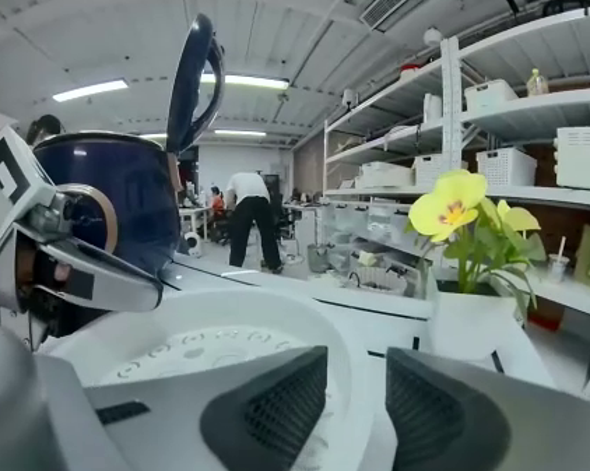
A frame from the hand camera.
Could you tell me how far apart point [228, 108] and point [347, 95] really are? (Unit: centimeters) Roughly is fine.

304 cm.

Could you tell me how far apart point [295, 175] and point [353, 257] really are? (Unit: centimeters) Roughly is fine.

490 cm.

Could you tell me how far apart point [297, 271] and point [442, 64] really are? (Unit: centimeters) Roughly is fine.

251 cm.

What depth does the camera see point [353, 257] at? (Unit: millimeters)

1902 mm.

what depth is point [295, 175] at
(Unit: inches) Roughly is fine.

250 in.

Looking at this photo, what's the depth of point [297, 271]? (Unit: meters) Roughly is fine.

2.70 m.

